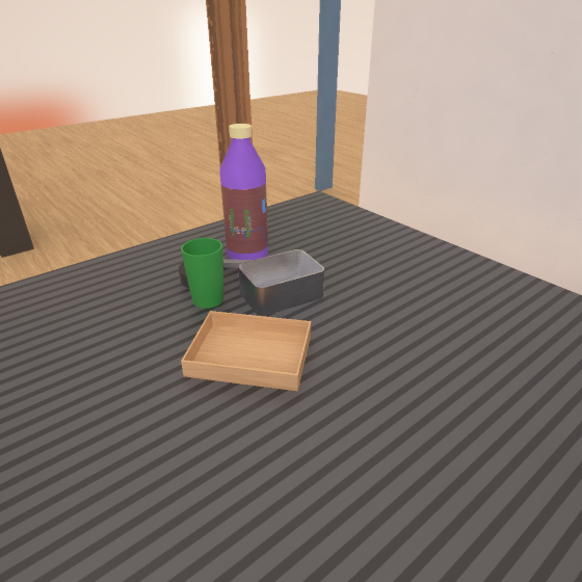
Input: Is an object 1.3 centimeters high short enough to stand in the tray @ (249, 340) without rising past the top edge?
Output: yes
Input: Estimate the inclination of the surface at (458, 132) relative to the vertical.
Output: 0 degrees
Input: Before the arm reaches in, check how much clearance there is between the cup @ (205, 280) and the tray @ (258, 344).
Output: 3.7 centimeters
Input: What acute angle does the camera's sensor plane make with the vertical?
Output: 32 degrees
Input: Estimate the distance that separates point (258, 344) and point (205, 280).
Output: 10.9 centimeters
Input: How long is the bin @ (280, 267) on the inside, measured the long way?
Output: 9.4 centimeters
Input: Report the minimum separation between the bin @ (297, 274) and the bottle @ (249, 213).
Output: 6.5 centimeters
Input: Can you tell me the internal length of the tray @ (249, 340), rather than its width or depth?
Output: 11.8 centimeters
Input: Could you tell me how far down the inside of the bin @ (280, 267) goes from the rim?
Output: 4.0 centimeters
